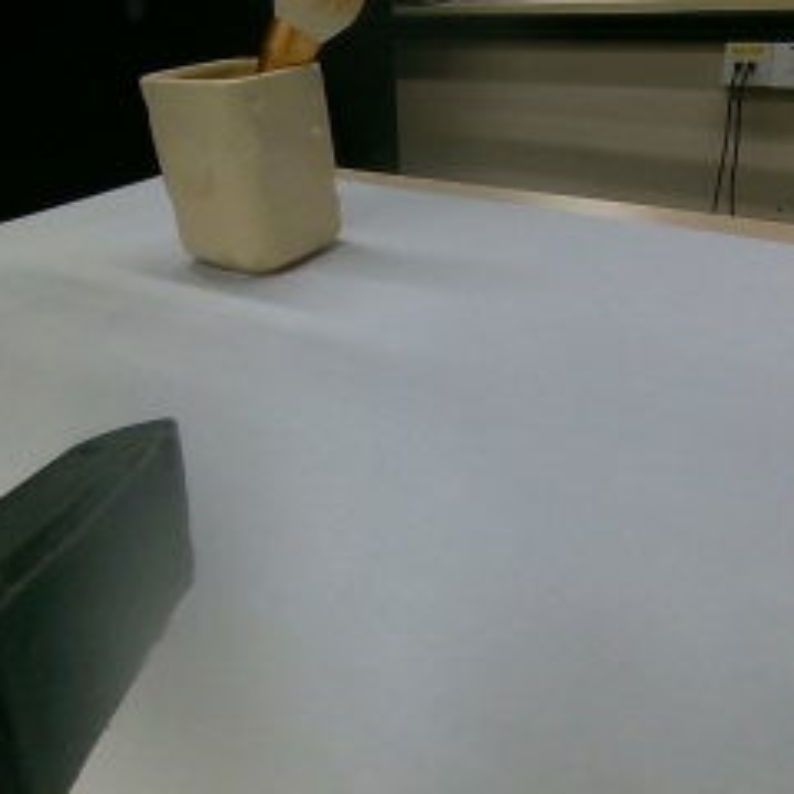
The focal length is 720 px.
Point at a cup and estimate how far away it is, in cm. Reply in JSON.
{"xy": [243, 127], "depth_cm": 37.6}
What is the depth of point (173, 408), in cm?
29.9
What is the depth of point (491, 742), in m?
0.164
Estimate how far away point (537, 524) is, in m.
0.227
